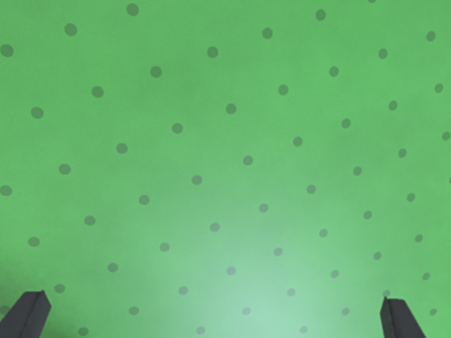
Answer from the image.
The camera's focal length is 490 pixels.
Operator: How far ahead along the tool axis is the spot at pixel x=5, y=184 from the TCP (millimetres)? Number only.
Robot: 101
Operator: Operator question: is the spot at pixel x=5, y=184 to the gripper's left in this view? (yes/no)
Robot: Yes.
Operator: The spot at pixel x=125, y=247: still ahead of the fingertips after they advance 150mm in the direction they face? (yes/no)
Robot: No.
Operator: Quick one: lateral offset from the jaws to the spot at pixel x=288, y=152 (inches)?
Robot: 0.9 right
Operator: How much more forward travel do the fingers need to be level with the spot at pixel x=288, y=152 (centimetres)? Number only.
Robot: 13.8
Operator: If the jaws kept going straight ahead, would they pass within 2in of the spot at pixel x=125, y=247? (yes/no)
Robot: No.
